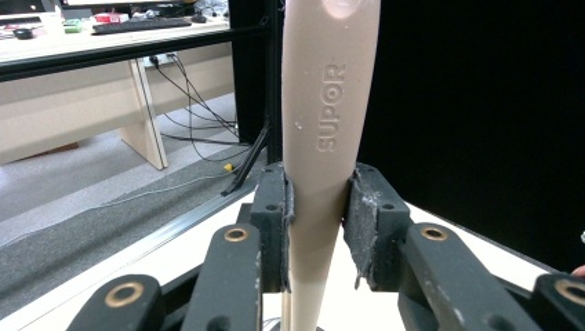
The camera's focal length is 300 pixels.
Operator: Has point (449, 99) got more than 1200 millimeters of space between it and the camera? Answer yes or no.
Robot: no
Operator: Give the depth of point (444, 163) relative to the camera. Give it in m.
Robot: 1.02 meters
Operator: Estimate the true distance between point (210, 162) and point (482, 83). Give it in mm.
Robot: 1478 millimeters
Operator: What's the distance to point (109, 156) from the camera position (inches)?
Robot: 75 inches
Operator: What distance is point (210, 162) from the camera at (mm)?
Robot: 1870 millimeters
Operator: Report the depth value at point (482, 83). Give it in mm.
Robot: 873 millimeters
